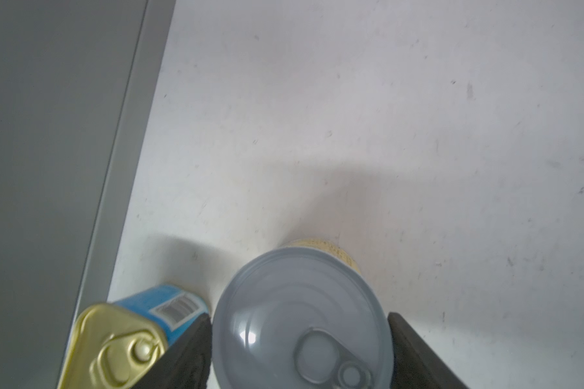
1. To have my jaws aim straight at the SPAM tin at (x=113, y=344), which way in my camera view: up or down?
down
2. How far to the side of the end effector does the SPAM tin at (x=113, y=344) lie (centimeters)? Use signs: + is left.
9.4
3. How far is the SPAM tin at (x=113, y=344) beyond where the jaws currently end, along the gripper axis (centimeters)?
0.9
